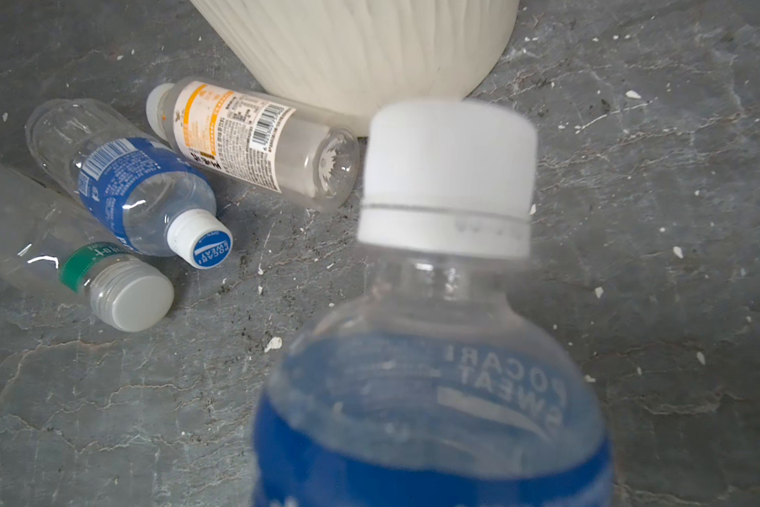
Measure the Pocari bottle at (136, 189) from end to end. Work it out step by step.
Actual span: about 16.5 cm
Opposite edges: (35, 109), (224, 258)
Span in pixels = sqrt((224 - 35)^2 + (258 - 109)^2) = 241 px
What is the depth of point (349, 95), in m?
0.217
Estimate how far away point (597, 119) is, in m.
0.235
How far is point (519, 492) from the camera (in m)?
0.080
